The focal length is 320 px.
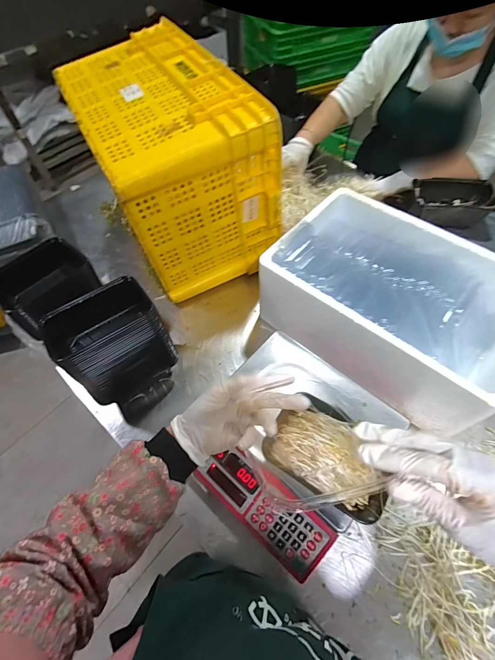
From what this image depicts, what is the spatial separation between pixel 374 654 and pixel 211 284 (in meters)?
0.763

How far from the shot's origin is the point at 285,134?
3.351ft

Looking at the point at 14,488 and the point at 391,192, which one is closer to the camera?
the point at 391,192

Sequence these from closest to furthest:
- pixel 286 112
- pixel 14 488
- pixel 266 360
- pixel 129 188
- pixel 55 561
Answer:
pixel 55 561
pixel 129 188
pixel 266 360
pixel 286 112
pixel 14 488

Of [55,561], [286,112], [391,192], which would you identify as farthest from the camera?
[286,112]

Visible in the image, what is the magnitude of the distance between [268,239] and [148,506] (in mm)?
636

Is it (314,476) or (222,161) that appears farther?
(222,161)

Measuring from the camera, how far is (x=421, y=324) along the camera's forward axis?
656 mm

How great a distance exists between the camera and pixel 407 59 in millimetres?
872

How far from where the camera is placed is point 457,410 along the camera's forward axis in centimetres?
54.1

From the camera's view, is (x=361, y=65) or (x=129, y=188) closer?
(x=129, y=188)

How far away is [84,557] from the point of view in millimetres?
317

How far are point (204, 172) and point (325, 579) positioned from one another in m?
0.728

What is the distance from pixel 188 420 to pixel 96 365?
276 millimetres

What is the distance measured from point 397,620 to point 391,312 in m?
0.494

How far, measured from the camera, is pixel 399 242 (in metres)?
0.718

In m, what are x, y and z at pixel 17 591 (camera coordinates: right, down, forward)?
(-0.193, 0.220, 0.272)

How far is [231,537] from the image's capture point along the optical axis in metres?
0.560

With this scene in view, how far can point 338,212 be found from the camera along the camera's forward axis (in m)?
0.756

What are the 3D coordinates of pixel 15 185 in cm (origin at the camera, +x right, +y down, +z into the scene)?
(-69.2, -43.2, 96.2)

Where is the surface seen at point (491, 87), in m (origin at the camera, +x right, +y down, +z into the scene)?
(0.610, -0.606, 0.807)

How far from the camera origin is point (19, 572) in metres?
0.281

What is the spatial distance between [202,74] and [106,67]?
263 millimetres
